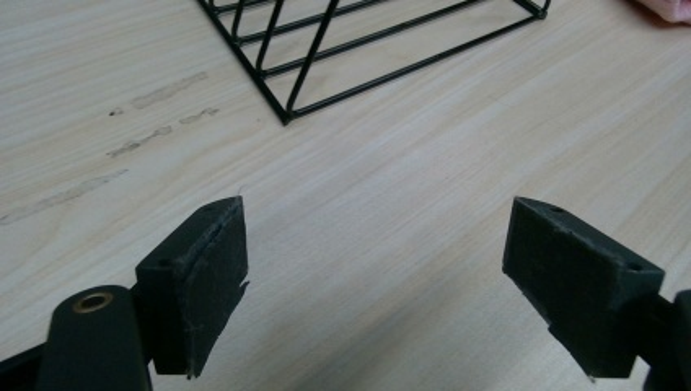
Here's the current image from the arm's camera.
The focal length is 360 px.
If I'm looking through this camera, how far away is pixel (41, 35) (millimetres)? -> around 198 millimetres
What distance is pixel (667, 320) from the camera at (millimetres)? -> around 60 millimetres
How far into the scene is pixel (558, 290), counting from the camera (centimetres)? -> around 7.7 centimetres
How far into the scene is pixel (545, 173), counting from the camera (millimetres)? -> around 170 millimetres
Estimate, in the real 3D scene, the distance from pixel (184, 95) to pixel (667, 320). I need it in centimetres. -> around 19.7 centimetres
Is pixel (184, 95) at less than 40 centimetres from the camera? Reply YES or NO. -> YES
